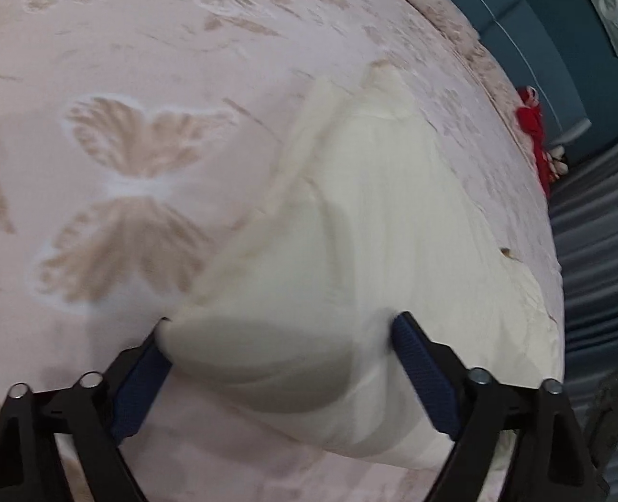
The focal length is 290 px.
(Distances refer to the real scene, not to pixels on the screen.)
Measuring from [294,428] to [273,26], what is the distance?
316 millimetres

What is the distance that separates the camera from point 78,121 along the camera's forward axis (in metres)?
0.098

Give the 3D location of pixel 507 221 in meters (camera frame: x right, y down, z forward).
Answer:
(0.402, -0.053, 0.493)

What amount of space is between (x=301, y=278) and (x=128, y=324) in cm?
7.4

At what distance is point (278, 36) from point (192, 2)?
8.9 centimetres

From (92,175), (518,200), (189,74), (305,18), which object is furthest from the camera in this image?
(518,200)

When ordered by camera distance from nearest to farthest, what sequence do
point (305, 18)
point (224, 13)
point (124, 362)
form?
point (124, 362), point (224, 13), point (305, 18)

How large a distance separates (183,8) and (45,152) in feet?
0.564

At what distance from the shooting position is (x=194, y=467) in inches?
3.77

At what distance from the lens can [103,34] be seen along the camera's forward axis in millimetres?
114

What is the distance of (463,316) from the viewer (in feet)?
0.651

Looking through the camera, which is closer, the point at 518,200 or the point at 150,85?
the point at 150,85

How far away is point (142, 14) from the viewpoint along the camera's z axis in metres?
0.135

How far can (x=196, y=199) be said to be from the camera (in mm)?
132

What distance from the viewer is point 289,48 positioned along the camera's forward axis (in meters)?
0.225

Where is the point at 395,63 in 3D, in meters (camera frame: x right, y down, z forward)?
(0.145, -0.293, 0.385)

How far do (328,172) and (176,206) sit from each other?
0.261 feet

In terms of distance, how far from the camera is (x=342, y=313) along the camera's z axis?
127 mm

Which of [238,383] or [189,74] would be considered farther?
[189,74]

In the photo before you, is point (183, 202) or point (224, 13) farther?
point (224, 13)

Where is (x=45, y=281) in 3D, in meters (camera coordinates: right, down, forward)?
(-0.099, 0.014, 0.078)

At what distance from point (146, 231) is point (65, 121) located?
0.072 meters

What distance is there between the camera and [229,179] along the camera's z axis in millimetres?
147
